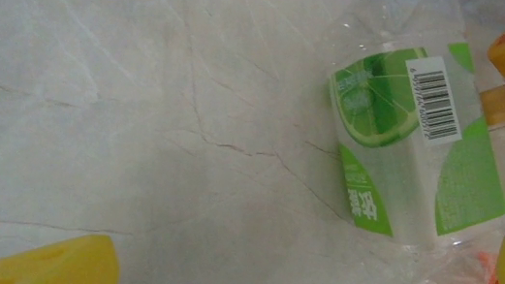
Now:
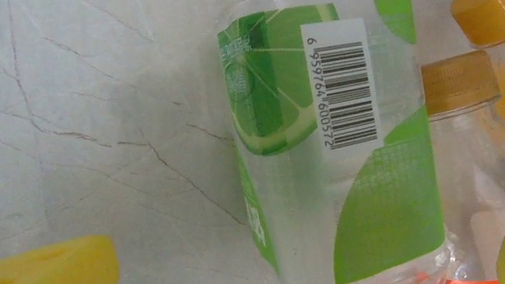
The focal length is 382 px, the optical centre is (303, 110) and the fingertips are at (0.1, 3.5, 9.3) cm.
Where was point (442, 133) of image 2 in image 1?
[496, 138]
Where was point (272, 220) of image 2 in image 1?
[387, 193]
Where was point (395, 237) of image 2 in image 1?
[474, 203]
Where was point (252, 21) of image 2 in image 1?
[373, 59]
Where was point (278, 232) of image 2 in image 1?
[392, 201]
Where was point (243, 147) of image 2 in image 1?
[359, 147]
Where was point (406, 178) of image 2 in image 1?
[477, 164]
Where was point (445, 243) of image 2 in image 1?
out of view
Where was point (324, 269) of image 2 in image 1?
[428, 224]
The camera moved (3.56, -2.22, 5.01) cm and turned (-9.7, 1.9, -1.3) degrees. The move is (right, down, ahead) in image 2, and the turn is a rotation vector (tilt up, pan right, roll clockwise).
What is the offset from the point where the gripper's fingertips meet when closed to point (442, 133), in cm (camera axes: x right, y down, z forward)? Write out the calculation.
In image 1: (496, 138)
Lens distortion: small
Without the rotation = (496, 138) rotated by (9.7, -1.9, 1.3) degrees = (481, 77)
Disparity in y = 77 - 133 = -56 px
Pixels from centre = 77 - 110 = -33 px
Depth = (focal length * move down - pixels from centre * move ahead) / disparity = (382 * (-2.22) - (-33) * 5.01) / (-56) = (-848.04 - (-165.33)) / (-56) = -682.71 / (-56) = 12.2 cm
Right of the camera = (x - centre x) * depth / focal length = (442 - 303) * 12.2 / 382 = 4.4 cm
Down from the camera = (y - centre y) * depth / focal length = (133 - 110) * 12.2 / 382 = 0.7 cm
From the fingertips = (right, down, depth) - fingertips = (4.4, 0.7, 12.2) - (0.1, 3.5, 9.3) = (4.3, -2.8, 2.9) cm
Between the fingers? no
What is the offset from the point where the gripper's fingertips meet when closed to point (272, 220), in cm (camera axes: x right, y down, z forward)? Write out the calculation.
In image 1: (387, 193)
Lens distortion: small
Without the rotation = (387, 193) rotated by (9.7, -1.9, 1.3) degrees = (371, 128)
Disparity in x = 371 - 272 = 99 px
Pixels from centre = 371 - 303 = 68 px
Depth = (focal length * move right - pixels from centre * move ahead) / disparity = (382 * 3.56 - 68 * 5.01) / 99 = (1359.92 - 340.68) / 99 = 1019.24 / 99 = 10.3 cm
Right of the camera = (x - centre x) * depth / focal length = (272 - 303) * 10.3 / 382 = -0.8 cm
Down from the camera = (y - centre y) * depth / focal length = (220 - 110) * 10.3 / 382 = 3.0 cm
From the fingertips = (right, down, depth) - fingertips = (-0.8, 3.0, 10.3) - (0.1, 3.5, 9.3) = (-0.9, -0.5, 1.0) cm
Between the fingers? maybe
